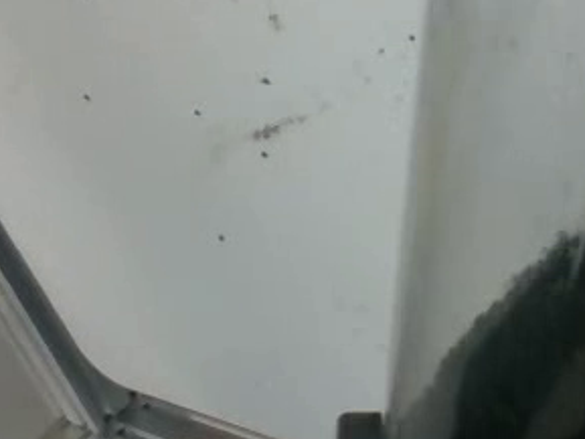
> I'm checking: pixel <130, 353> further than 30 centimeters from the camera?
yep
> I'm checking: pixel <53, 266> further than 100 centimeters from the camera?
nope
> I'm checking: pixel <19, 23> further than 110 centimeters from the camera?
nope
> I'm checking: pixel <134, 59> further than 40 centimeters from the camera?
yep
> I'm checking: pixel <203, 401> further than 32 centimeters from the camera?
yep
